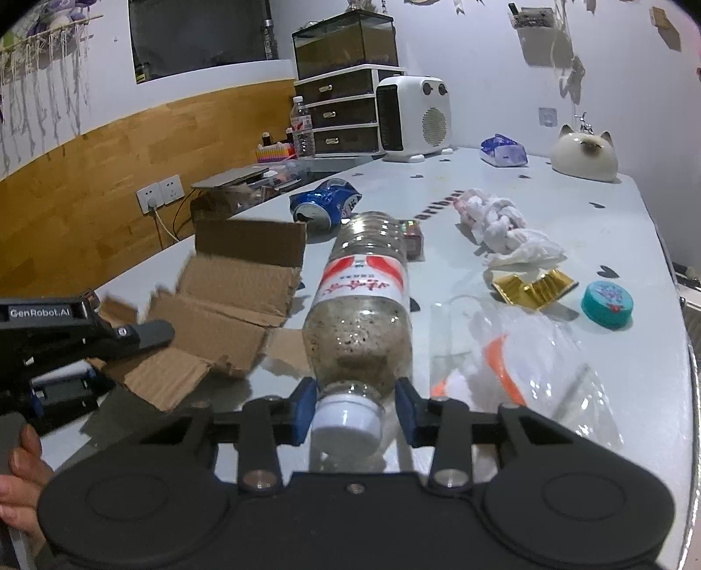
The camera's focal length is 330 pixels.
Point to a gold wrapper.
(x=532, y=285)
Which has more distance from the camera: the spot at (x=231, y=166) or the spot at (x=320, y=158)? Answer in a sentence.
I'd go with the spot at (x=231, y=166).
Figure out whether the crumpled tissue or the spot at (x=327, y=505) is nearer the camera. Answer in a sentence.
The closer one is the spot at (x=327, y=505).
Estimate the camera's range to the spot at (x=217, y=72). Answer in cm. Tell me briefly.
Depth: 90.1 cm.
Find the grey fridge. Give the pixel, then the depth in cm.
No grey fridge in view, so I can't say.
